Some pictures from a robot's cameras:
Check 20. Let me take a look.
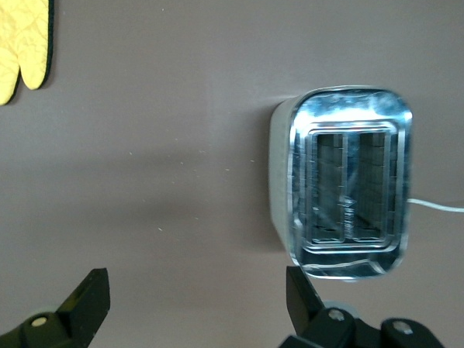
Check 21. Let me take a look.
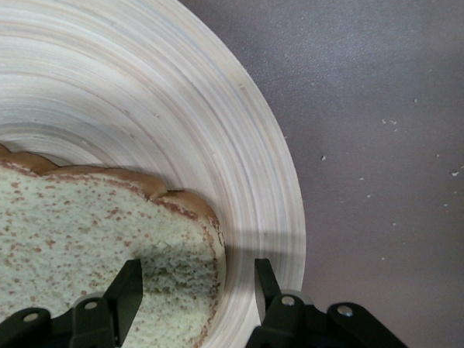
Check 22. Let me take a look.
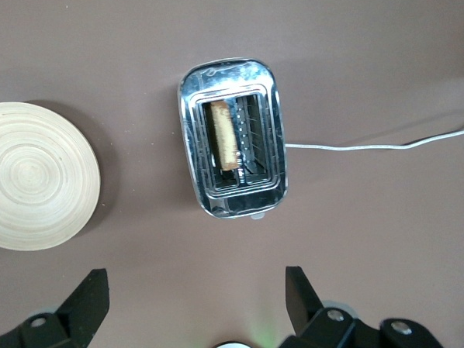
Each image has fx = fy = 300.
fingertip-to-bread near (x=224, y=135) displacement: 2.4 cm right / 6.6 cm up / 31.1 cm forward
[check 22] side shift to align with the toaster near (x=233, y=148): 3.8 cm right
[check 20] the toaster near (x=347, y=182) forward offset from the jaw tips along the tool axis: 21.5 cm
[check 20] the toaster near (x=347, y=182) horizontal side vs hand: right
